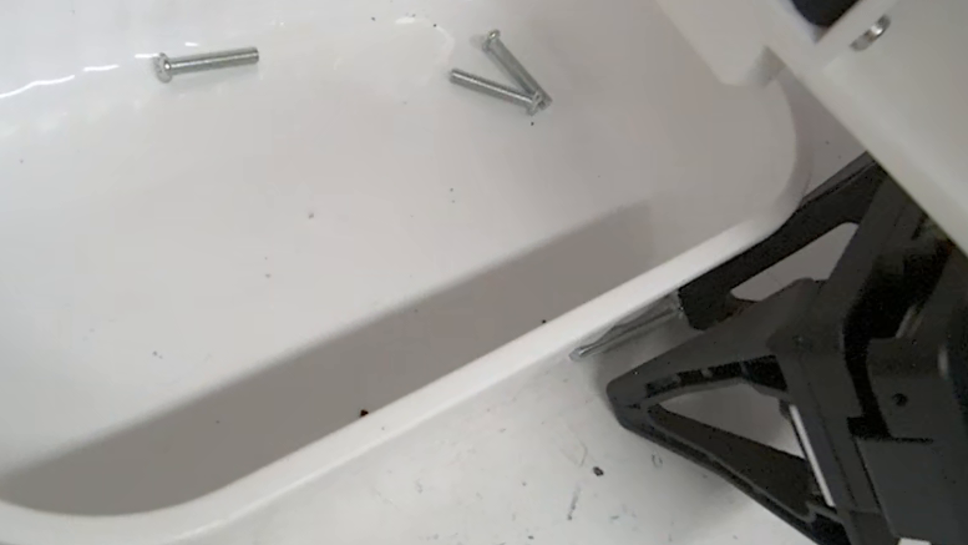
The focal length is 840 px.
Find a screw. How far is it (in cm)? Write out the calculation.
Position in the image: (247, 54)
Opposite edges: (156, 68), (257, 60)
Size in pixels = √((257 - 156)² + (68 - 60)²) = 101 px
Real size ≈ 3.1 cm
Distance = focal length · real size / size in pixels = 840 · 3.1 / 101 = 25.8 cm
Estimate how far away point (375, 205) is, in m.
0.260
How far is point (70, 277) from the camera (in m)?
0.221
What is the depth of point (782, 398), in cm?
20.6
